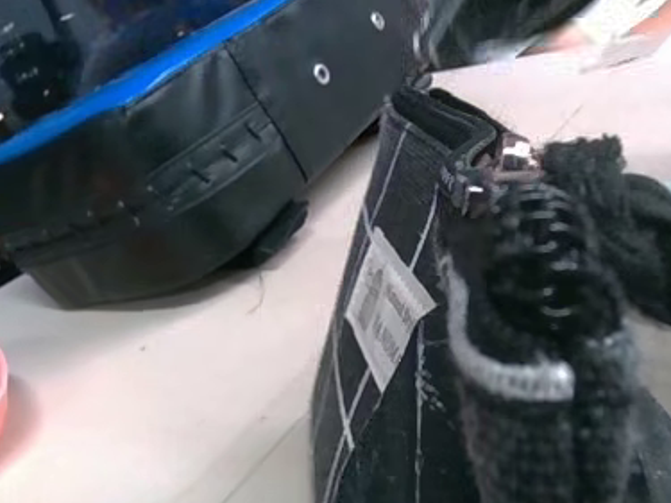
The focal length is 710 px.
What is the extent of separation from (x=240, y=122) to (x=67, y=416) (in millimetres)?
189

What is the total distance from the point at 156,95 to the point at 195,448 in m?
0.198

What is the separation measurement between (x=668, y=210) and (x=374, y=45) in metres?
0.490

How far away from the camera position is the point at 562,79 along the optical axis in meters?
0.603

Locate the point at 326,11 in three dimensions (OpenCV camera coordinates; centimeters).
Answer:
(-0.5, -16.8, 50.7)

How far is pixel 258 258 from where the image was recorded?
18.03 inches

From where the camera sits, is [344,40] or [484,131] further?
[344,40]

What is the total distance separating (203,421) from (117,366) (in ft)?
0.383

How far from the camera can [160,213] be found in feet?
1.373

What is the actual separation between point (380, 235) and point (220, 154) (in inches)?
10.92

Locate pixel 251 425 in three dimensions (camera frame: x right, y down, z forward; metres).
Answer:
(-0.034, 0.073, 0.304)

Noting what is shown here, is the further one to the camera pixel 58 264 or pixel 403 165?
pixel 58 264

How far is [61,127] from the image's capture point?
1.362 ft

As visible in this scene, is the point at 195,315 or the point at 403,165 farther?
the point at 195,315

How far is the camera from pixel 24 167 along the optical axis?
0.443 metres

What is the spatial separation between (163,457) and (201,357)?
0.267 ft

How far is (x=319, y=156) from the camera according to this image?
485 millimetres

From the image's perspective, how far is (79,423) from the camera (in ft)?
1.220

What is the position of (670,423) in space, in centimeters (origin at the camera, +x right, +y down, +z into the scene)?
(3.4, 1.7, 6.8)

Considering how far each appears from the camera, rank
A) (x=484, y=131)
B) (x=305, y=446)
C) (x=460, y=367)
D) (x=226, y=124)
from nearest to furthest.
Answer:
(x=460, y=367) → (x=484, y=131) → (x=305, y=446) → (x=226, y=124)

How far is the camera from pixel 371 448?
0.234ft

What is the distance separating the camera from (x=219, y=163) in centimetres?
42.6

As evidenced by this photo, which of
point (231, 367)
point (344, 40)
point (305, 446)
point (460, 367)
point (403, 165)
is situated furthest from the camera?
point (344, 40)
